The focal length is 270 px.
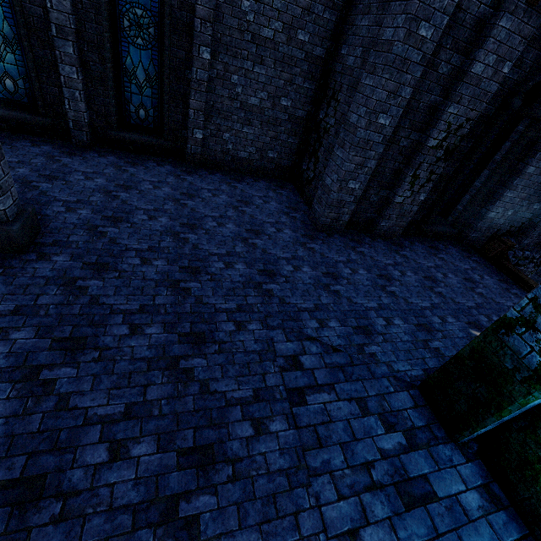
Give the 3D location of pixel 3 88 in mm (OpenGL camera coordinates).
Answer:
(-6721, 4590, -6816)

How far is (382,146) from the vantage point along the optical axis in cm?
625

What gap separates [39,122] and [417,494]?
10884 mm

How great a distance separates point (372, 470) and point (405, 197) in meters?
6.54

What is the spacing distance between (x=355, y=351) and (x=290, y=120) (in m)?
7.28

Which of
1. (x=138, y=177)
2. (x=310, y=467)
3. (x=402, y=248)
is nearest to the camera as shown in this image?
(x=310, y=467)

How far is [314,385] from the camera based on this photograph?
3.90m

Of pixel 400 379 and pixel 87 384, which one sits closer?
pixel 87 384

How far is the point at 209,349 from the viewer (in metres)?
3.86

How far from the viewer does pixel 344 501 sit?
2.91m

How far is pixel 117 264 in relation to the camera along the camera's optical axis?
4.64 m

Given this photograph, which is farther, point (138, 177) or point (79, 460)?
point (138, 177)

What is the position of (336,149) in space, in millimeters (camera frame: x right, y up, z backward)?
(1642, 3002, -6695)

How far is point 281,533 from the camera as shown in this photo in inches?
102

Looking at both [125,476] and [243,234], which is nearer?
[125,476]

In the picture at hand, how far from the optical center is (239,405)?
338 cm

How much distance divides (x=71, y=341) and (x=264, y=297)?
2885 mm

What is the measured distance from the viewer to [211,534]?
2.46 meters

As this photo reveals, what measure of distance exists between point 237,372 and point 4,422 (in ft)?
7.90

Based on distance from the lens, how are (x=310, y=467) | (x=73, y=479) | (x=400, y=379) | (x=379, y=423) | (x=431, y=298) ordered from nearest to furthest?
(x=73, y=479) → (x=310, y=467) → (x=379, y=423) → (x=400, y=379) → (x=431, y=298)

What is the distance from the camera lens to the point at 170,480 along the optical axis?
267 centimetres

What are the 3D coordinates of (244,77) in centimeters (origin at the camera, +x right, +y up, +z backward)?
(-71, 534, -748)

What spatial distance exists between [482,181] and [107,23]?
420 inches
